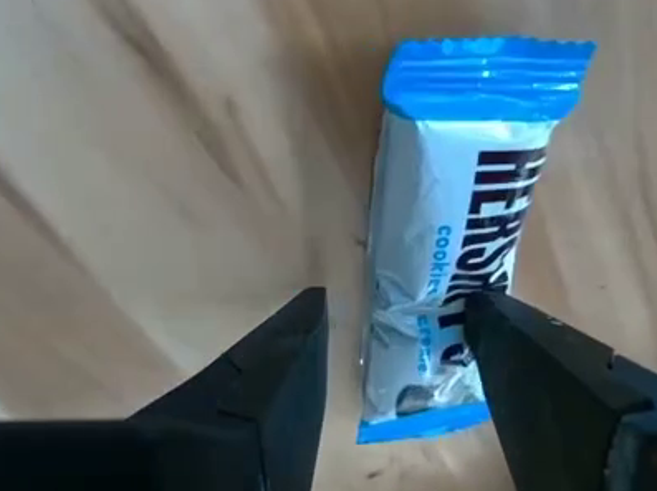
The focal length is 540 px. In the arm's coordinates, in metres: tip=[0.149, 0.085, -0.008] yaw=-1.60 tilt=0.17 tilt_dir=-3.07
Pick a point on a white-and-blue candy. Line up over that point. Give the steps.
White-and-blue candy: at (407, 382)
Where the gripper would land: (411, 307)
Error right in the picture: about -0.001 m
Error up in the picture: about -0.015 m
Picture right, in the arm's axes = (cos(yaw), sin(yaw)) = (cos(-1.60), sin(-1.60)) = (-0.029, -1.000)
Picture up, in the arm's axes = (-sin(yaw), cos(yaw)) = (1.000, -0.029)
Move = error right * picture right + error up * picture up = -0.001 * (-0.029, -1.000) + (-0.015) * (1.000, -0.029) = (-0.015, 0.001) m
New position = tip + move = (0.149, 0.085) + (-0.015, 0.001) = (0.134, 0.086) m
Distance to move = sqrt((-0.015)^2 + 0.001^2) = 0.015 m
Already lined up (within 0.02 m)? 0.015 < 0.02, so yes
